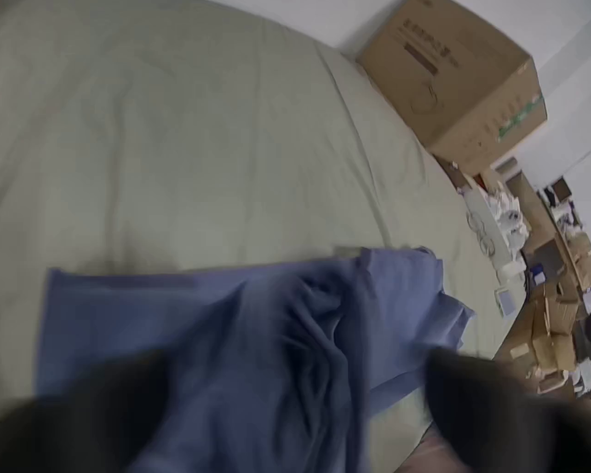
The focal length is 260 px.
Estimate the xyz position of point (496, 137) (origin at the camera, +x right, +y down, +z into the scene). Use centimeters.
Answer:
(73.1, -35.8, 72.2)

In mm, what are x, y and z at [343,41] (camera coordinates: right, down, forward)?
(201, -815, 882)

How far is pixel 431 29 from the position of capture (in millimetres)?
708

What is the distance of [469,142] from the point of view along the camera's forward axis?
2.399ft

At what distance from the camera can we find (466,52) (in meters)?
0.619

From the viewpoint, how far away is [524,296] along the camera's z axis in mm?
589

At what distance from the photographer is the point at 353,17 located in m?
0.781

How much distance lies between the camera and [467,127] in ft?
2.192

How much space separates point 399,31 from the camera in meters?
0.828

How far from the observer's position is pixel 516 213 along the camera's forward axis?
0.646 meters

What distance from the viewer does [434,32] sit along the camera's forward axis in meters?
0.702

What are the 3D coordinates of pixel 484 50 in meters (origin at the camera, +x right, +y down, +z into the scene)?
(0.626, -0.612, 0.563)

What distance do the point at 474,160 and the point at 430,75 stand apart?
37.5cm

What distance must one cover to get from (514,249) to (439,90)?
0.581 metres

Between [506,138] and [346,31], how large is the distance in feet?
2.506
